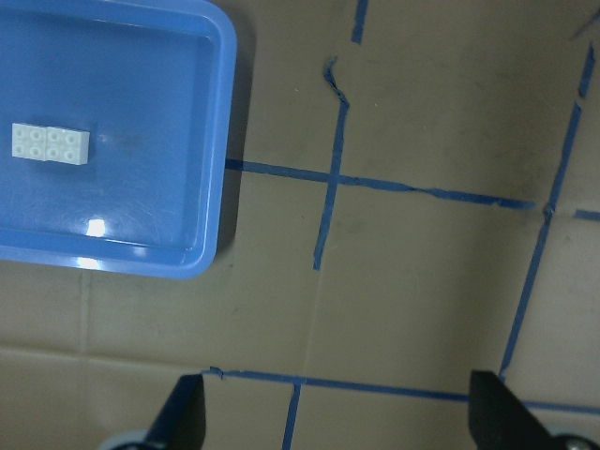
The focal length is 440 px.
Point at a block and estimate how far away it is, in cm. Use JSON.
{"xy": [28, 138], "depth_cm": 41.7}
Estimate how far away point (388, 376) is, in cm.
51.0
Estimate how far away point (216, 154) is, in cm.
41.6
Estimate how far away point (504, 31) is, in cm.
42.9
